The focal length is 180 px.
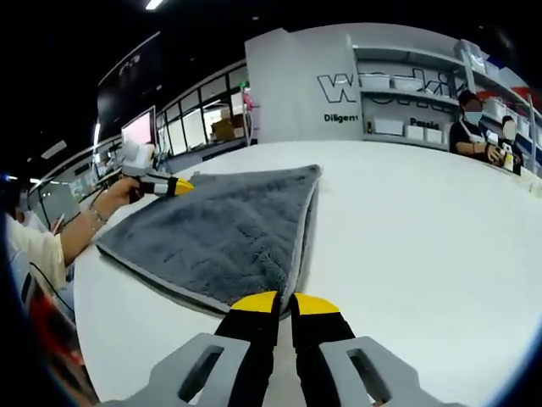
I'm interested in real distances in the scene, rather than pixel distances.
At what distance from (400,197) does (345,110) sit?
249.6 centimetres

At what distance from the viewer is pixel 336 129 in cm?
234.9

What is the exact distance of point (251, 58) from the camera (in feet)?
6.845

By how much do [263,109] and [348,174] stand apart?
2.661 meters

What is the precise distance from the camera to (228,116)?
3.471 m

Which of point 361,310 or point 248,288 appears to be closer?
point 361,310

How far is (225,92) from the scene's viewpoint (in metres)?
3.198

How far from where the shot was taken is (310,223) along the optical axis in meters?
0.214

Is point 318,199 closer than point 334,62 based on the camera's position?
Yes

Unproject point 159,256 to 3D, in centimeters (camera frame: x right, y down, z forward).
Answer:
(-14.1, 5.1, 16.8)

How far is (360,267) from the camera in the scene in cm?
14.0

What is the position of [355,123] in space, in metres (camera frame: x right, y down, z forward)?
(1.051, -1.264, 2.182)

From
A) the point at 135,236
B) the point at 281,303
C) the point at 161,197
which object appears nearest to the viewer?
the point at 281,303

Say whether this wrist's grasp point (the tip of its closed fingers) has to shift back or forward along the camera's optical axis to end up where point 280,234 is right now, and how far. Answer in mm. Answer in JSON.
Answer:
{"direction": "forward", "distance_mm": 46}

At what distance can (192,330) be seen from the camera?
10.1 centimetres

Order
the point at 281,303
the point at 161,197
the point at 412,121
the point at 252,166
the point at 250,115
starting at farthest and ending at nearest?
the point at 250,115 > the point at 412,121 > the point at 252,166 > the point at 161,197 > the point at 281,303

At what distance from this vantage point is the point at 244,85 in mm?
2980

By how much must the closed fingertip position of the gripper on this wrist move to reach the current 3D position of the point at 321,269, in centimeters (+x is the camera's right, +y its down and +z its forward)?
(2.3, -0.6, 2.0)

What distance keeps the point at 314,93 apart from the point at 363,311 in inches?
109.98

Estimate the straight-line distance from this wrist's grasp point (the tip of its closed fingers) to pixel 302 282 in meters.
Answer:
0.011

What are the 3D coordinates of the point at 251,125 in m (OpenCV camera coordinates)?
(-0.469, -1.330, 2.519)

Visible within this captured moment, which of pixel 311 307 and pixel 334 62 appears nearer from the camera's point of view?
pixel 311 307

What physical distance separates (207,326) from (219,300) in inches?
0.94

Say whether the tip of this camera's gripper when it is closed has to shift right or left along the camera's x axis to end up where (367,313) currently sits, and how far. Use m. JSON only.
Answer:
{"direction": "right", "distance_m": 0.048}

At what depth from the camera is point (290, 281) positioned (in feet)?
0.411

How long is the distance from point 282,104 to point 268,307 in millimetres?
2870

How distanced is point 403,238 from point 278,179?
222 mm
